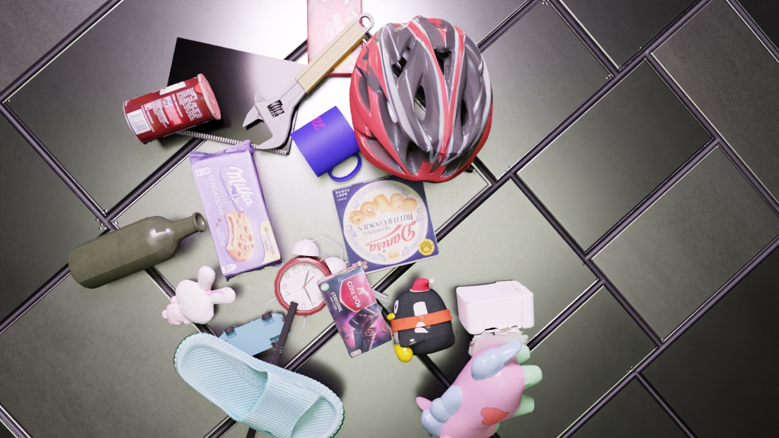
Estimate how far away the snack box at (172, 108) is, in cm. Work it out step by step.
Edge pixels: (128, 125), (214, 94)
True size ≈ 13.7 cm
Apparent size = √((214 - 128)² + (125 - 94)²) = 91 px
Focal length ≈ 560 px
Depth = focal length · true size / apparent size = 560 · 13.7 / 91 = 84.3 cm
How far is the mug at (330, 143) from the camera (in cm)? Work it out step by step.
Edge pixels: (312, 119), (350, 178)
True size ≈ 11.0 cm
Apparent size = √((350 - 312)² + (178 - 119)²) = 70 px
Depth = focal length · true size / apparent size = 560 · 11.0 / 70 = 88.0 cm
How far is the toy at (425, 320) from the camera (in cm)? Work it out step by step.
Edge pixels: (416, 278), (441, 350)
True size ≈ 11.8 cm
Apparent size = √((441 - 416)² + (350 - 278)²) = 76 px
Depth = focal length · true size / apparent size = 560 · 11.8 / 76 = 86.9 cm
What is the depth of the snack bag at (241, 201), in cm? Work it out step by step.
Edge pixels: (220, 150), (252, 270)
True size ≈ 19.3 cm
Apparent size = √((252 - 220)² + (270 - 150)²) = 124 px
Depth = focal length · true size / apparent size = 560 · 19.3 / 124 = 87.2 cm
